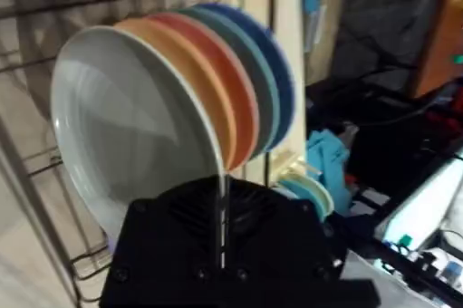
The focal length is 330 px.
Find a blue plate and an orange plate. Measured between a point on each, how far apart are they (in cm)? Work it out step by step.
Blue plate: pixel (255, 31), depth ≈ 30.1 cm
Orange plate: pixel (165, 40), depth ≈ 27.0 cm
Gap across the image ≈ 8.0 cm
Depth gap = 30.1 - 27.0 = 3.1 cm
Straight-line distance = √(gap across the image² + depth gap²) = √(8.0² + 3.1²) = 8.6 cm
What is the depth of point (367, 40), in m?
2.437
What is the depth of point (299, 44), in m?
0.563
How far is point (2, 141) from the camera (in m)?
0.334
